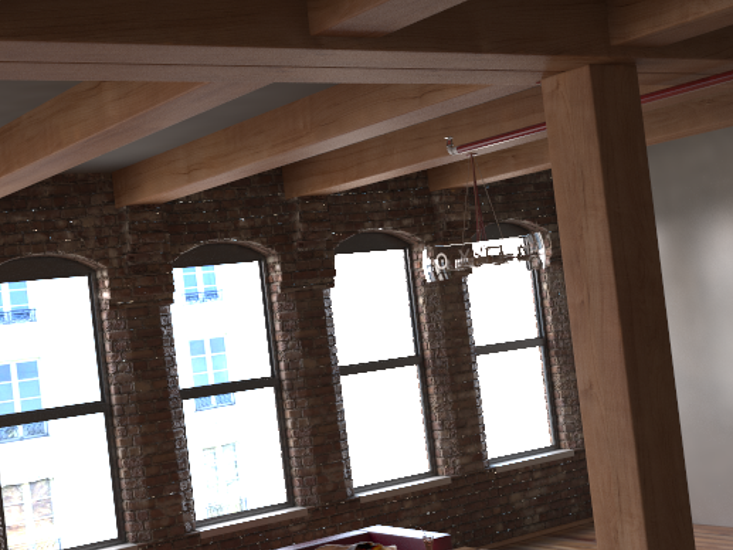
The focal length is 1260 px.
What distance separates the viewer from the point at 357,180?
30.2 ft

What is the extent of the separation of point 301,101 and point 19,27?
340 cm

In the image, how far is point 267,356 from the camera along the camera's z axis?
10.0 metres

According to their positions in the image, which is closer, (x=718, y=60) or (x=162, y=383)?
(x=718, y=60)

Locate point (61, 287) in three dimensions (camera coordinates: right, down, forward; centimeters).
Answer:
(-221, 9, 905)

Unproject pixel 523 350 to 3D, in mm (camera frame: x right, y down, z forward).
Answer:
(1441, 696, 11562)

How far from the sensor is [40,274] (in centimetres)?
893

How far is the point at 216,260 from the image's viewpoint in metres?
9.77

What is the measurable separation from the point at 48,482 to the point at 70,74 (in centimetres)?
524

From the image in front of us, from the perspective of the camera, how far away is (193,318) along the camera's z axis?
31.7ft

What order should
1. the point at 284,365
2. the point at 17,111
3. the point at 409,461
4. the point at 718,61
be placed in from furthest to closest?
the point at 409,461
the point at 284,365
the point at 17,111
the point at 718,61

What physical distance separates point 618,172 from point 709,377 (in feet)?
19.3

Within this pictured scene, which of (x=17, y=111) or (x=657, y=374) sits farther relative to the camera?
(x=17, y=111)

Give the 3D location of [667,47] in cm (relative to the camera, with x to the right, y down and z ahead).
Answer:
(127, -96, 536)

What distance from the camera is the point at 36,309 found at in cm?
893

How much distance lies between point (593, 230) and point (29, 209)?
476 cm

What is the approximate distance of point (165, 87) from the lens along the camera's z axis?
5181mm

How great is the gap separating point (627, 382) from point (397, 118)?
1941 millimetres

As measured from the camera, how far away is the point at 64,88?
19.5ft

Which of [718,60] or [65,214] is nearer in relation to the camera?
[718,60]

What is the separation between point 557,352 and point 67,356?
4732mm

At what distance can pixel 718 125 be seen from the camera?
8432 millimetres

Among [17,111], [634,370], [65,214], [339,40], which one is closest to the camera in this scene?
[339,40]
